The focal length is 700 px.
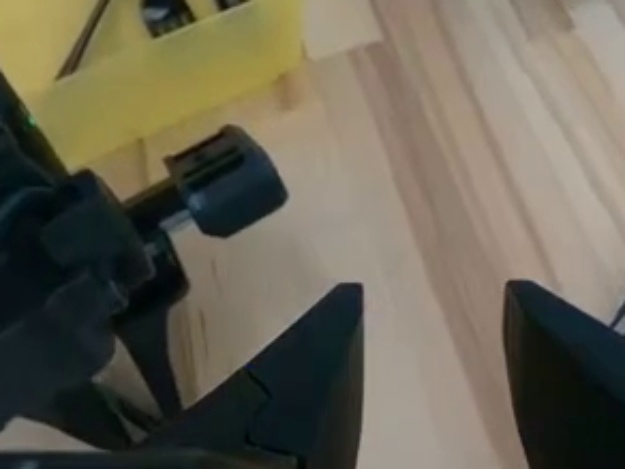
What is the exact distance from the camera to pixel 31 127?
218 millimetres

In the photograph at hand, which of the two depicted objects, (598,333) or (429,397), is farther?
(429,397)

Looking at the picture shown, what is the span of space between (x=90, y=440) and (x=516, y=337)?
222 mm

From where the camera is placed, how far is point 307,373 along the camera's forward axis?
74mm

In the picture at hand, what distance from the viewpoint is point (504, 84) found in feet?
1.106

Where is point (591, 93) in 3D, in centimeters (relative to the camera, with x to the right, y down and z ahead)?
(13.8, -7.0, 32.8)

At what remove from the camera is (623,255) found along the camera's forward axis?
295mm

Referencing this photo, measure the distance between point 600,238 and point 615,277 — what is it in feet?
0.061

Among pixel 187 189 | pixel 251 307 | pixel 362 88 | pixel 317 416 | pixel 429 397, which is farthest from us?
pixel 362 88

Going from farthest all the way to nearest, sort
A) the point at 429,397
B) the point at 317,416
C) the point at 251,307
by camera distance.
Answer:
the point at 251,307 → the point at 429,397 → the point at 317,416

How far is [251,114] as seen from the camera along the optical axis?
1.160 ft

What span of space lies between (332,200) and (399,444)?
0.113m

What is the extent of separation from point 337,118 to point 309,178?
0.117 ft

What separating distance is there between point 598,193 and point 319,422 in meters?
0.277

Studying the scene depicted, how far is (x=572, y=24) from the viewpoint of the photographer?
1.132 feet

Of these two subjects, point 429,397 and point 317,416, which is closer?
point 317,416

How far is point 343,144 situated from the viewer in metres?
0.338

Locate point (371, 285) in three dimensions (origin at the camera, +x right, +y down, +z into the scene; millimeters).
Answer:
(27, 22, 309)

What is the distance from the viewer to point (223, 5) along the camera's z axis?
381mm

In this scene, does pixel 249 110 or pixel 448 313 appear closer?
pixel 448 313

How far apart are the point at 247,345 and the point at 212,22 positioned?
5.52 inches

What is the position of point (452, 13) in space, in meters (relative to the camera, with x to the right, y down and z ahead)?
(0.075, -0.118, 0.359)

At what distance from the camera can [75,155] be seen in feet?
1.144
